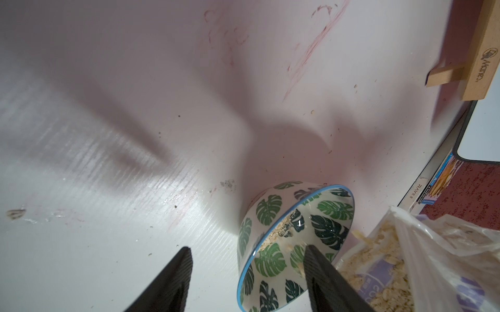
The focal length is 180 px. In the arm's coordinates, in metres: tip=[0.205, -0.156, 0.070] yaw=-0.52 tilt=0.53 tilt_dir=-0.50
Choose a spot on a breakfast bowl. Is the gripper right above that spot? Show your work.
Breakfast bowl: pixel (270, 213)
Spot straight below the gripper: (210, 191)
Gap right in the image: about 0.028 m
Gap up in the image: about 0.002 m
Image right, in the arm's axes = (cos(yaw), sin(yaw)) = (cos(-0.52), sin(-0.52)) = (0.868, -0.497)
Image up, in the arm's axes = (-sin(yaw), cos(yaw)) = (0.497, 0.868)
Move = gap right * image right + gap up * image up = 0.028 * (0.868, -0.497) + 0.002 * (0.497, 0.868) = (0.025, -0.012) m
Target = tip + move = (0.205, -0.156) + (0.025, -0.012) = (0.230, -0.168) m
Length of the move = sqrt(0.025^2 + (-0.012)^2) = 0.028 m
Lined up (within 0.02 m)? 0.028 >= 0.02, so no
